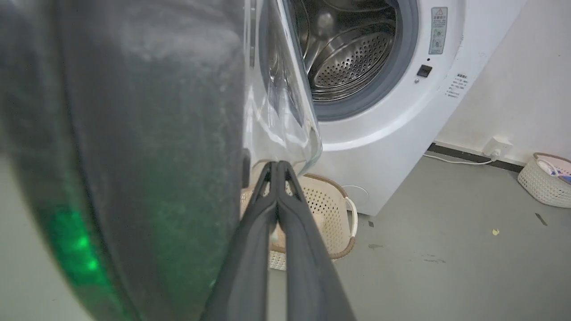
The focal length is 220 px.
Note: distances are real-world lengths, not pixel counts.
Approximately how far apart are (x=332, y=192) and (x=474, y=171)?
927 millimetres

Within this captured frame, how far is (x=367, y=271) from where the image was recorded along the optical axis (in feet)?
1.962

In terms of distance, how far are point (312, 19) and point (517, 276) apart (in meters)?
1.075

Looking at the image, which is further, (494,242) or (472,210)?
(472,210)

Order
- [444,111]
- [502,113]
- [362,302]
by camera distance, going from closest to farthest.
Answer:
[444,111] < [362,302] < [502,113]

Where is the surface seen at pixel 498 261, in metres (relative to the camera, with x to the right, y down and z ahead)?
(0.708, 0.354, 0.680)

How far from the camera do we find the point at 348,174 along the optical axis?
0.612 meters

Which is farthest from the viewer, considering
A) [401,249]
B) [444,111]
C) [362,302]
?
[401,249]

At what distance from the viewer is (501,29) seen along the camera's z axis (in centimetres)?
35.5

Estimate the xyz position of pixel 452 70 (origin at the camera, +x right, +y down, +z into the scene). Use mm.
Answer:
(324, -162, 408)

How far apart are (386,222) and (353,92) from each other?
480mm

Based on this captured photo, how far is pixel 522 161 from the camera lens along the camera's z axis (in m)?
1.087

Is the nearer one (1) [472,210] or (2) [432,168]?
(1) [472,210]

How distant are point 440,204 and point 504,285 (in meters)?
0.309

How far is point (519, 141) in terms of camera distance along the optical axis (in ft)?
3.356

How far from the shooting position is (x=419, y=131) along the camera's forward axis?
0.496 meters

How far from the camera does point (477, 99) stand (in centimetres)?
94.0

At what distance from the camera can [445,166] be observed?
105.2cm

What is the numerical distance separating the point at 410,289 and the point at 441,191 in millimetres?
510

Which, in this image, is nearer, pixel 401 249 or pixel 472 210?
pixel 401 249

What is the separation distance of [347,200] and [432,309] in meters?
0.358

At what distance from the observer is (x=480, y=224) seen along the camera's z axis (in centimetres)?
79.6

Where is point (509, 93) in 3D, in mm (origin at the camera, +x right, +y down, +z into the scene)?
(984, -265, 902)
